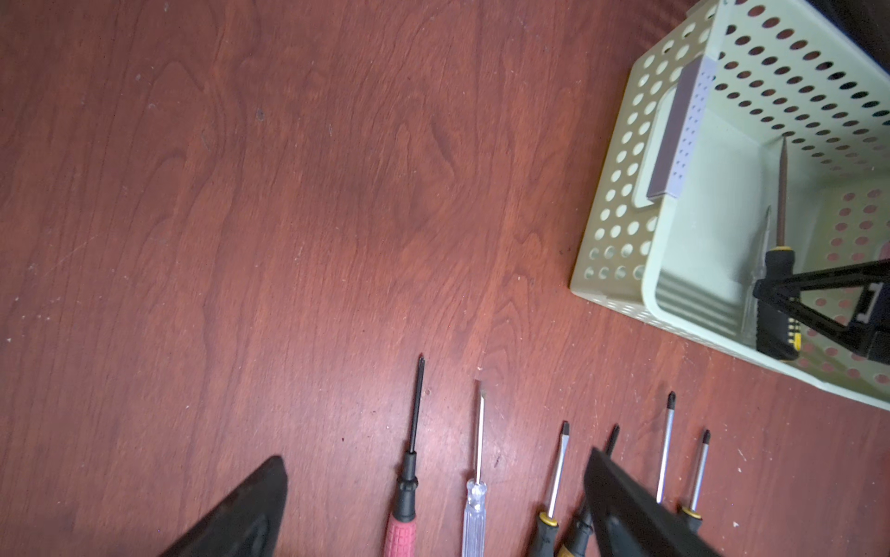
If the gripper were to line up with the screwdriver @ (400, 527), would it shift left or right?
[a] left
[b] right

[a] left

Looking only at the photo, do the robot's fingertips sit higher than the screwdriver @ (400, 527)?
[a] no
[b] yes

[b] yes

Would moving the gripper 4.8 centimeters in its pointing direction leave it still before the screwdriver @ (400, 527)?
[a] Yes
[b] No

[a] Yes

